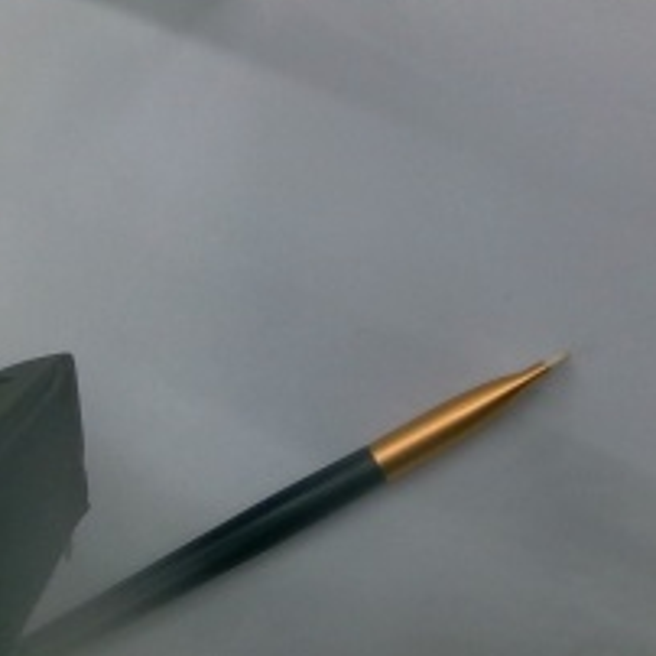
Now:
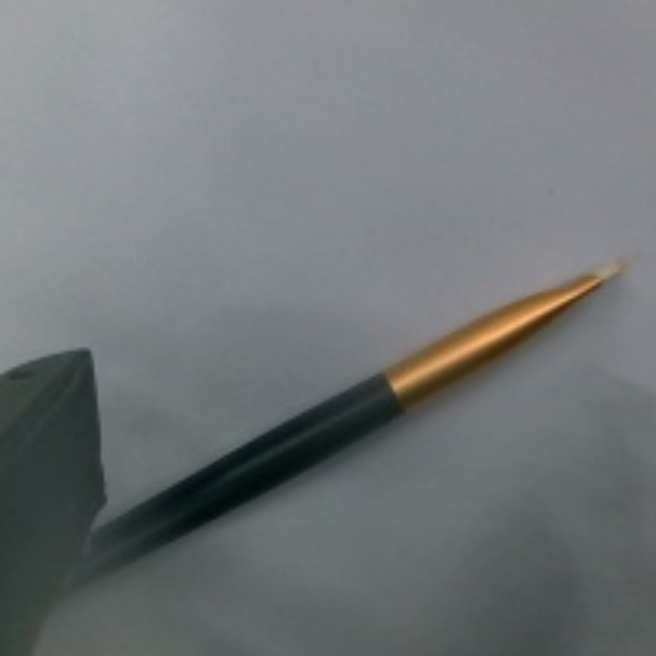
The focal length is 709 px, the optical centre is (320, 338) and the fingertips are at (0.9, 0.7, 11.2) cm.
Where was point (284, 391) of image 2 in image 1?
[257, 473]
